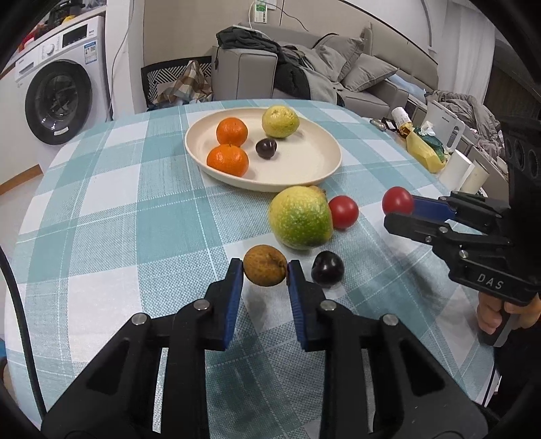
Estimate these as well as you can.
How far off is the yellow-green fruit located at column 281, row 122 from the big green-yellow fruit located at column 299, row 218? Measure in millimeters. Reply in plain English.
The segment joining the big green-yellow fruit located at column 299, row 218 and the yellow-green fruit located at column 281, row 122 has a length of 208 millimeters.
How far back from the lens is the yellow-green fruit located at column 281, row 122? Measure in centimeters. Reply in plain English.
The estimated depth of the yellow-green fruit located at column 281, row 122 from the camera is 31.6 centimeters.
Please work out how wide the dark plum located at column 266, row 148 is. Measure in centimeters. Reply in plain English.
To fit around the dark plum located at column 266, row 148, the fingers should spread 3.1 centimeters.
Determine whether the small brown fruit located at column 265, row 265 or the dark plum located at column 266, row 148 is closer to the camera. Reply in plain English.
Between the small brown fruit located at column 265, row 265 and the dark plum located at column 266, row 148, the one closer to the camera is the small brown fruit.
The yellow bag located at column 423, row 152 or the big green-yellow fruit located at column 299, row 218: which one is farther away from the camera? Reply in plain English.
When the yellow bag located at column 423, row 152 and the big green-yellow fruit located at column 299, row 218 are compared by camera distance, the farther is the yellow bag.
